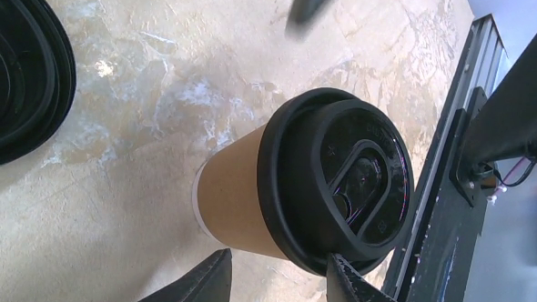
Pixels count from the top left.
left shift needed to align gripper with the black lid at x=334, y=176? (yes/no)
Answer:
no
how far forward must the claw go to be level with the black lid at x=334, y=176
Round it. Use a full sentence.
Answer:
Only counting the approach direction, the black lid at x=334, y=176 is forward of the fingertip plane by 1 in.
